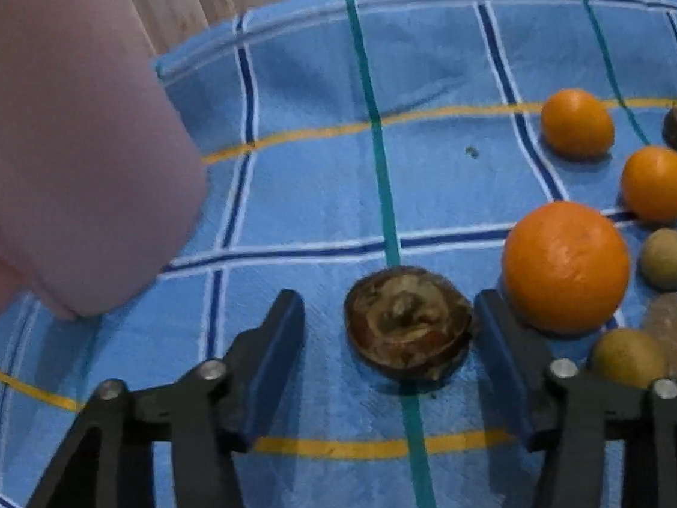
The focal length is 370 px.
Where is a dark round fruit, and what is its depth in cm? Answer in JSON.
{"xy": [408, 320], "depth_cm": 10.4}
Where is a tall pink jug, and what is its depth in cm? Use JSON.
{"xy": [108, 177], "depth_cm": 12.2}
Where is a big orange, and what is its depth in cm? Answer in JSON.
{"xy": [565, 266], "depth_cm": 10.0}
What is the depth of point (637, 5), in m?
0.190
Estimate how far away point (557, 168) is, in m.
0.169
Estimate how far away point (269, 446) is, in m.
0.098
